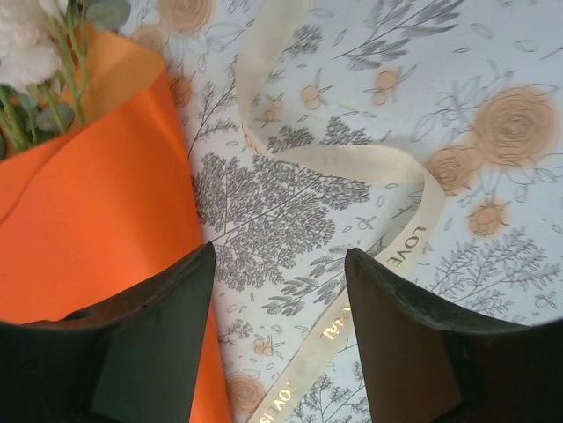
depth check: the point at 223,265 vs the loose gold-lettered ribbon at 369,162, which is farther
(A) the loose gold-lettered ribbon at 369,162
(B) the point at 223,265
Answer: B
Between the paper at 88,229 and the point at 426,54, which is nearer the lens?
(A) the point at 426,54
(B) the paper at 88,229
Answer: A
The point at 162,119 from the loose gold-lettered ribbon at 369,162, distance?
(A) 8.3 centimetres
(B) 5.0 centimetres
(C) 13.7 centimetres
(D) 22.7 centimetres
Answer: C
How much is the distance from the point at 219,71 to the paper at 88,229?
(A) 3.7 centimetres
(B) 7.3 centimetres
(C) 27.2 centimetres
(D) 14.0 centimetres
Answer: D
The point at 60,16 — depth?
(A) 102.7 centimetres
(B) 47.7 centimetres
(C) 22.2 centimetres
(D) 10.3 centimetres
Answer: C
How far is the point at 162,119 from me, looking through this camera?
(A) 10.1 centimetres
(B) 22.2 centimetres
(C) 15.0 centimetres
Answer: B
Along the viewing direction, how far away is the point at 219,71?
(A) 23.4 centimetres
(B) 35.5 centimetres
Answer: A
